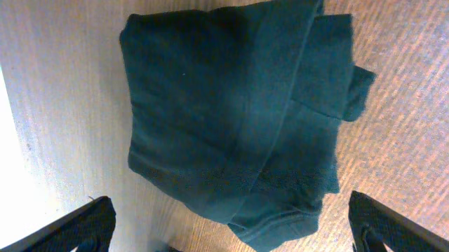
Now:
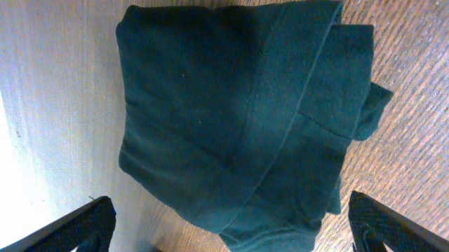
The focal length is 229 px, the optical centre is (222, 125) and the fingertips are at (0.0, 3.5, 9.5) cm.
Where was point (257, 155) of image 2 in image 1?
[257, 143]
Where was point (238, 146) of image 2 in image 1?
[239, 136]
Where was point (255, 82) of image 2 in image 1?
[249, 73]
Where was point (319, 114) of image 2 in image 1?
[310, 98]
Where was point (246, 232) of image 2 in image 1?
[253, 219]
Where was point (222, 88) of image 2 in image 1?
[219, 83]
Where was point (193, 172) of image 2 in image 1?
[199, 165]
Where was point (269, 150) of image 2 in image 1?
[267, 138]
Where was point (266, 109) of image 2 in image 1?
[261, 98]
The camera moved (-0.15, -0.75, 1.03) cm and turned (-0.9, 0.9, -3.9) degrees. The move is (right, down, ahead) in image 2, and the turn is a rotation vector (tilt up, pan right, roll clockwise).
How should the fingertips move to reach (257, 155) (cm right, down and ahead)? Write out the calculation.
In image 1: (257, 143)
Lens distortion: small
Corrected for the turn = (257, 143) rotated by (0.9, -0.9, 3.9) degrees = (252, 142)
Parallax in y = 142 - 155 = -13 px
Pixels from centre = 142 - 125 = 17 px
Depth = (focal length * move down - pixels from centre * move ahead) / parallax = (229 * (-0.75) - 17 * 1.03) / (-13) = (-171.75 - 17.51) / (-13) = -189.26 / (-13) = 14.6 cm
Right of the camera = (x - centre x) * depth / focal length = (257 - 222) * 14.6 / 229 = 2.2 cm
Down from the camera = (y - centre y) * depth / focal length = (155 - 125) * 14.6 / 229 = 1.9 cm
From the fingertips = (right, down, depth) - fingertips = (2.2, 1.9, 14.6) - (0.0, 3.5, 9.5) = (2.2, -1.6, 5.1) cm
Would closing now pinch that exact spot? no
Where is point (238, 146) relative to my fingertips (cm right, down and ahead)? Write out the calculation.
In image 1: (239, 136)
Lens distortion: small
Corrected for the turn = (239, 136) rotated by (0.9, -0.9, 3.9) degrees = (235, 133)
Parallax in y = 133 - 146 = -13 px
Pixels from centre = 133 - 125 = 8 px
Depth = (focal length * move down - pixels from centre * move ahead) / parallax = (229 * (-0.75) - 8 * 1.03) / (-13) = (-171.75 - 8.24) / (-13) = -179.99 / (-13) = 13.8 cm
Right of the camera = (x - centre x) * depth / focal length = (238 - 222) * 13.8 / 229 = 1.0 cm
Down from the camera = (y - centre y) * depth / focal length = (146 - 125) * 13.8 / 229 = 1.3 cm
From the fingertips = (right, down, depth) - fingertips = (1.0, 1.3, 13.8) - (0.0, 3.5, 9.5) = (1.0, -2.2, 4.3) cm
Would closing now pinch that exact spot? no
